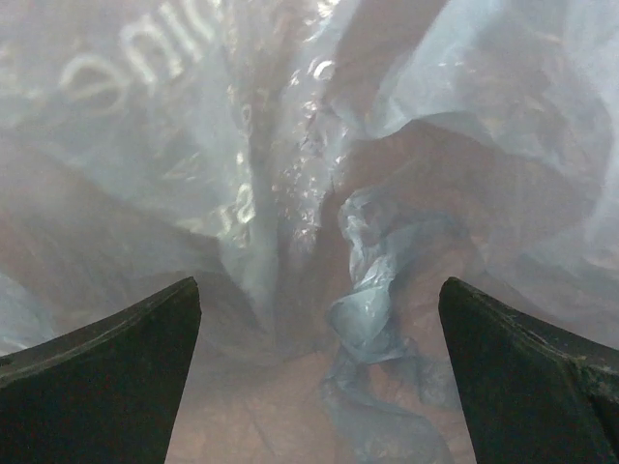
Q1. Depth of the spot at (316, 92) from the viewer?
A1. 15.3 centimeters

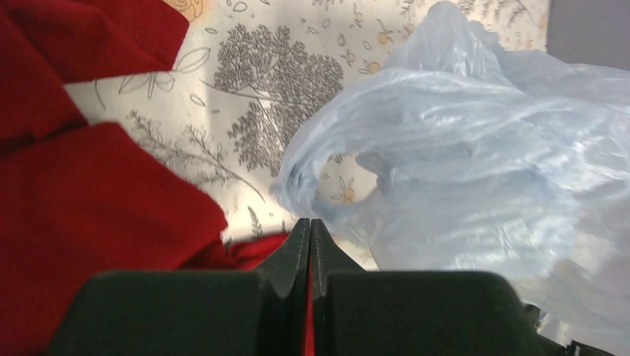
Q2. Depth of the spot at (80, 61) from the viewer?
A2. 12.7 centimeters

